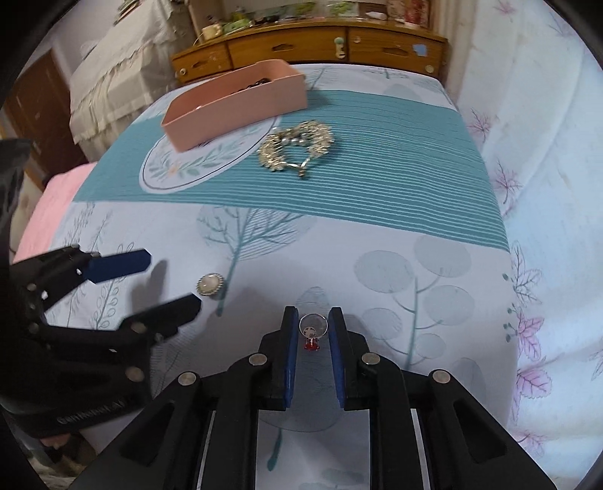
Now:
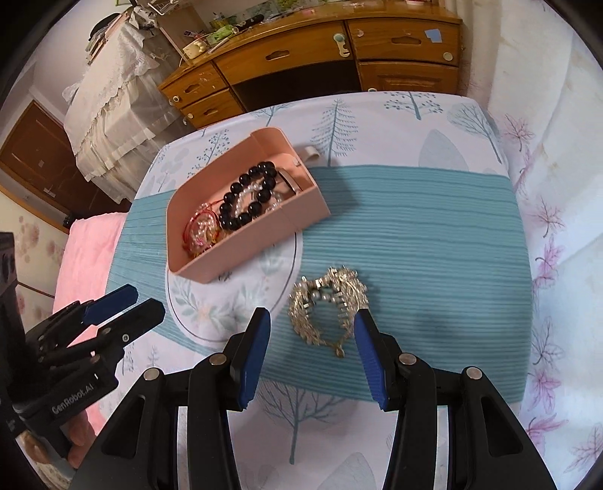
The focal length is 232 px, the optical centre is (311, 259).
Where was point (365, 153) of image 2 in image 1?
[341, 86]
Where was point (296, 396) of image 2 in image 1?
[246, 216]
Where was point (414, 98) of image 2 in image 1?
[388, 70]
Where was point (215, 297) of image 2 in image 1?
[190, 156]
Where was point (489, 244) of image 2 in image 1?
[440, 133]
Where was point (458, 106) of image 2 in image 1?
[423, 79]
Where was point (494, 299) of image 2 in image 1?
[449, 161]
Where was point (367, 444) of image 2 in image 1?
[329, 273]
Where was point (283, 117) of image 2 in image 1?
hidden
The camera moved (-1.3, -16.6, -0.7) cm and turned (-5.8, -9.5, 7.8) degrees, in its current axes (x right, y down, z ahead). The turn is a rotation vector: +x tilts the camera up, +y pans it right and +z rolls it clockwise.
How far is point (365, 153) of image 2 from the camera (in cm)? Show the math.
Match in image 1: (341, 86)
Lens distortion: too large to triangulate
Estimated depth ≈ 24.1 cm
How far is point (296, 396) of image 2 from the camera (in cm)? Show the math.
Match in image 1: (246, 216)
Lens distortion: too large to triangulate
Estimated depth ≈ 17.9 cm
